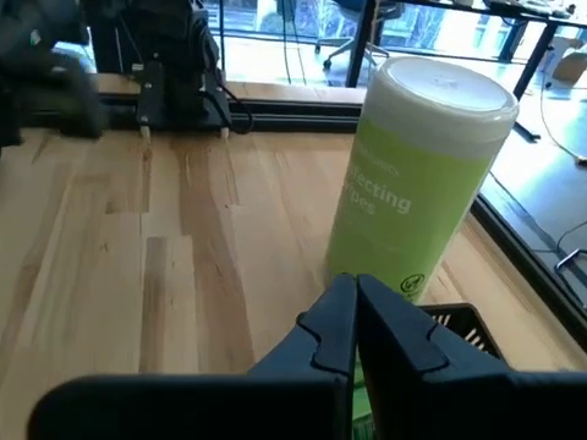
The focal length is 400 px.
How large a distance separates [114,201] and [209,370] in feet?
0.767

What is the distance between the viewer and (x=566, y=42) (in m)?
3.411

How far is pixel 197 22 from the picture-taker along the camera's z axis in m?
0.497

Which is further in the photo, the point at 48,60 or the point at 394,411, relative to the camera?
the point at 48,60

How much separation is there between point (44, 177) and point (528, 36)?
4202mm

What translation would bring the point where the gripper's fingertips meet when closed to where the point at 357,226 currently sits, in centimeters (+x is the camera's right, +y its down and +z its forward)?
(3.4, -1.3, 21.0)

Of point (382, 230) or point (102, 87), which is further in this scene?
point (102, 87)

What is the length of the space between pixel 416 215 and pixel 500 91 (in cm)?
10.6

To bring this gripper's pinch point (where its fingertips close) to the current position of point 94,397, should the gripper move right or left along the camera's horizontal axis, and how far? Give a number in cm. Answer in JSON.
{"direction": "left", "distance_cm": 3.6}

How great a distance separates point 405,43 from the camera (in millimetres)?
3544

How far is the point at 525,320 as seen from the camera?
0.391 meters

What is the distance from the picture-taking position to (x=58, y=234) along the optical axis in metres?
0.404

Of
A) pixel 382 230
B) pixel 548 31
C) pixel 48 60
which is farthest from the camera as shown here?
pixel 548 31

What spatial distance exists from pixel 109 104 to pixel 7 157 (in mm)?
145

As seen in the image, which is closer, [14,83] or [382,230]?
[14,83]

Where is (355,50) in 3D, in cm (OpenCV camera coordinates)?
(39.3, -106.5, 247.1)

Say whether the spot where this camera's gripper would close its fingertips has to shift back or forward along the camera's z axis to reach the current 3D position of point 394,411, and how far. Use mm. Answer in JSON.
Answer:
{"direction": "back", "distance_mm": 38}

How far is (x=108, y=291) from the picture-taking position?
36.1 cm

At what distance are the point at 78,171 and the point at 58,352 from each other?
0.789 feet

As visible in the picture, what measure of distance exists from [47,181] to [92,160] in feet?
0.191

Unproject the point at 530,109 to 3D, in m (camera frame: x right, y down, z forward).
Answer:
(1.992, -0.930, 3.183)

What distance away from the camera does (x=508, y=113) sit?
24.7 cm

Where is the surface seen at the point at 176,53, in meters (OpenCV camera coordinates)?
(-0.146, -0.210, 0.509)

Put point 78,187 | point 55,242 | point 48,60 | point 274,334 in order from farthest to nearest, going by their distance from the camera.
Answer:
1. point 78,187
2. point 55,242
3. point 274,334
4. point 48,60

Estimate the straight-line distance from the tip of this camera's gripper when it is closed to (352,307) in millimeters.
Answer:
27

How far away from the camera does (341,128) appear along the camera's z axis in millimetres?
643

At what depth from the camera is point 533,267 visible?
0.431 m
